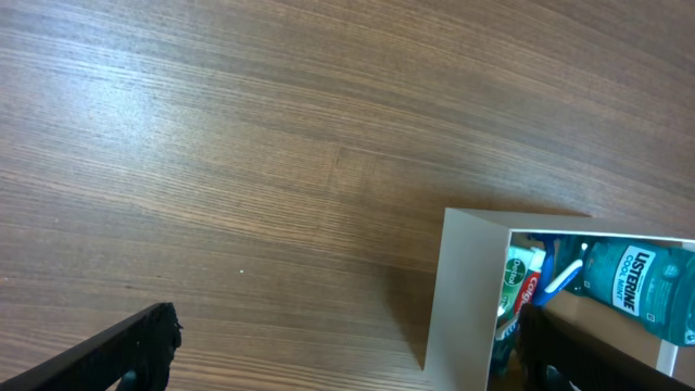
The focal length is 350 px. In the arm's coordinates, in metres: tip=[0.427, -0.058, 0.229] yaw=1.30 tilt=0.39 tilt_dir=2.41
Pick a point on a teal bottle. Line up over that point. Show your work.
Teal bottle: pixel (635, 276)
Where the gripper would land: (300, 203)
Error right in the picture ≈ 0.283 m
Error up in the picture ≈ -0.055 m
Picture right, in the arm's axes = (cos(yaw), sin(yaw)) = (cos(1.30), sin(1.30)) = (0.267, 0.964)
Picture up, in the arm's axes = (-sin(yaw), cos(yaw)) = (-0.964, 0.267)
Move = error right · picture right + error up · picture up = 0.283 · (0.267, 0.964) + (-0.055) · (-0.964, 0.267) = (0.129, 0.258) m
Target = tip + move = (0.427, -0.058) + (0.129, 0.258) = (0.556, 0.200) m
Length of the move = √(0.129² + 0.258²) = 0.288 m
Lined up to begin with (within 0.02 m)? 0.288 ≥ 0.02, so no
